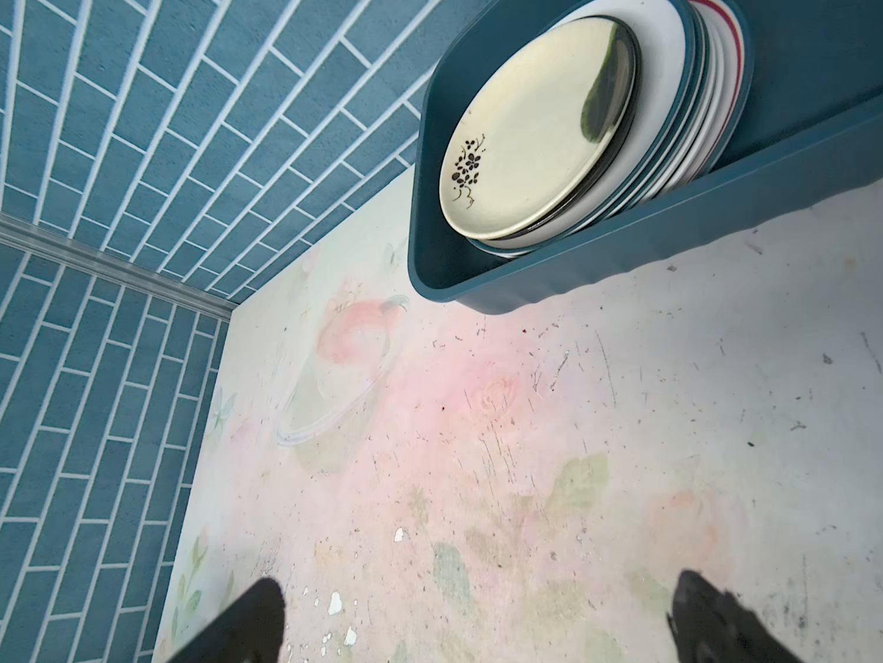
The gripper is lined up with the plastic bin at [599, 268] once it moves eight centimetres to the right and three centimetres up.
The axial distance from the jaws to the plastic bin at [599, 268] is eighteen centimetres.
